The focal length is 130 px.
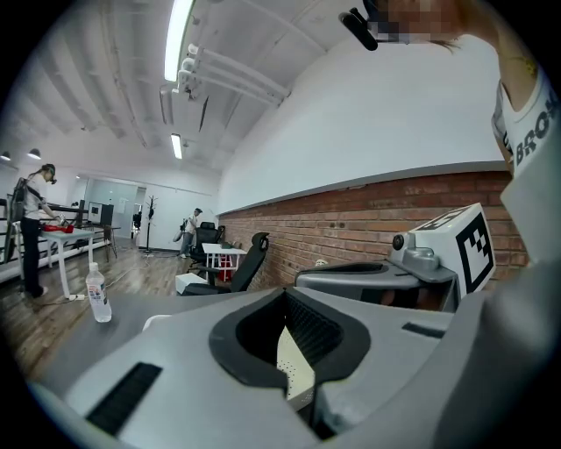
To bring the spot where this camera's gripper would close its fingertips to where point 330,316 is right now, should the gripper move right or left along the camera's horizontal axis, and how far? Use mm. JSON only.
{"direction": "right", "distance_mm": 18}

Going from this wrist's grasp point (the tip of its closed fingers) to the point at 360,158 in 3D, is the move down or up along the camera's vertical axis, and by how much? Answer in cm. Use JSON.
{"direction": "up", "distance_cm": 39.1}

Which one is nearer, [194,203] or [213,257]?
[213,257]

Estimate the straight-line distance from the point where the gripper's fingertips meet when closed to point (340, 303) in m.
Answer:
0.048

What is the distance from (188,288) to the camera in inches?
29.80

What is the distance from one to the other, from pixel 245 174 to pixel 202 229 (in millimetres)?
1791

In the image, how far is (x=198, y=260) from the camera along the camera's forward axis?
7.912 feet

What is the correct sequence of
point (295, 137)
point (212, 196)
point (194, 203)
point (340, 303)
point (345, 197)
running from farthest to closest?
point (212, 196) → point (194, 203) → point (295, 137) → point (345, 197) → point (340, 303)

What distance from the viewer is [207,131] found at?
2.509 metres

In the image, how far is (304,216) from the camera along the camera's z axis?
3.517ft

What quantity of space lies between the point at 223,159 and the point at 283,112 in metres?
3.127

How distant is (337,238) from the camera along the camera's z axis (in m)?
0.808

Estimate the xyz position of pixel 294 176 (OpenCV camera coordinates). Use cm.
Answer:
(10.1, -37.1, 102.6)

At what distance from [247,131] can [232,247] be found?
244.6 cm

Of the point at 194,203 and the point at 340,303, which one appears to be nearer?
the point at 340,303

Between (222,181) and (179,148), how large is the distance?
171.9 centimetres

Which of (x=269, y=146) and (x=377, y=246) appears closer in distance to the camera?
(x=377, y=246)

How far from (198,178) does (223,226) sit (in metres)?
2.272

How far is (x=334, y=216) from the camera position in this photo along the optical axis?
33.31 inches

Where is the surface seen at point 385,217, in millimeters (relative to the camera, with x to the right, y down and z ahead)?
(536, -26, 583)

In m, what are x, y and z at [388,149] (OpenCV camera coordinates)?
(0.502, -0.344, 0.473)

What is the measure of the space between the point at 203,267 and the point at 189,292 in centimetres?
60.4

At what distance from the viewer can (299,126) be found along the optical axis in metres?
1.050

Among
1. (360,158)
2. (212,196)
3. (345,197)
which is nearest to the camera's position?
(360,158)

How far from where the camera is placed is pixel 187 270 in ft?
8.200

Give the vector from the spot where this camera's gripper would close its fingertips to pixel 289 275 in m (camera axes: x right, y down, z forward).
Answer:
(0.064, 0.414, 1.009)

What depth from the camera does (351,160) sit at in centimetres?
63.4
